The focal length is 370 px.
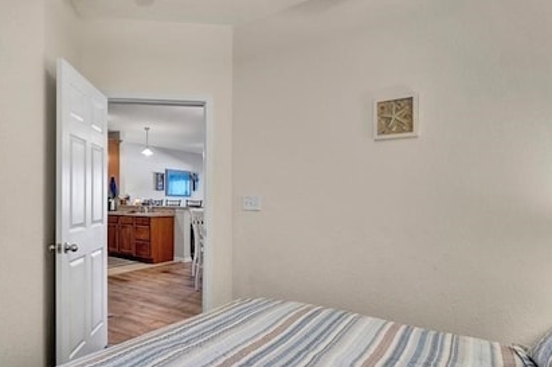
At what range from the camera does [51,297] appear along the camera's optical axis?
1.96 m

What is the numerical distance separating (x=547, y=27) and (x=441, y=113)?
550mm

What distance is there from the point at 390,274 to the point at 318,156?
2.79ft

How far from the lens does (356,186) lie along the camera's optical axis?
240 centimetres

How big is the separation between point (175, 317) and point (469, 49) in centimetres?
305

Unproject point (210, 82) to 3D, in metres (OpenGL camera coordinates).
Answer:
(-0.51, 0.76, -2.81)

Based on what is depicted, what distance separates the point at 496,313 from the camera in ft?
6.60

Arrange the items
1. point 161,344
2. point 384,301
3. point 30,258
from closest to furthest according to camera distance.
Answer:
point 161,344
point 30,258
point 384,301

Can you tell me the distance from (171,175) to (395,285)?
305 inches

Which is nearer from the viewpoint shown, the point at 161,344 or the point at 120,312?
the point at 161,344

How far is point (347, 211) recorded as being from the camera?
2418 millimetres

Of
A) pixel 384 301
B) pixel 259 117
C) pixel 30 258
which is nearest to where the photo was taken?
pixel 30 258

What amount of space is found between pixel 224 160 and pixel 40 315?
159 cm

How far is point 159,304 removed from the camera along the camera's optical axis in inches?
149

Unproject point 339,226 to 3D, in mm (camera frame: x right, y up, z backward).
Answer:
(385, -280, -2440)

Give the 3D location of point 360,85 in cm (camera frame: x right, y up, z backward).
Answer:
(50, 60, -242)

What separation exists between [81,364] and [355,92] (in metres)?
2.09

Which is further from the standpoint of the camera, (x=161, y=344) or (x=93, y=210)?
(x=93, y=210)

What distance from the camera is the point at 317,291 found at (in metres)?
2.49

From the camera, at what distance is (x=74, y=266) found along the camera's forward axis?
1.99 meters

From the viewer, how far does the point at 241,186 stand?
2.79 m

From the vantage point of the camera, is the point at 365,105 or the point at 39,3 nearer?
the point at 39,3

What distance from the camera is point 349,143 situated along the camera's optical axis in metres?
2.43
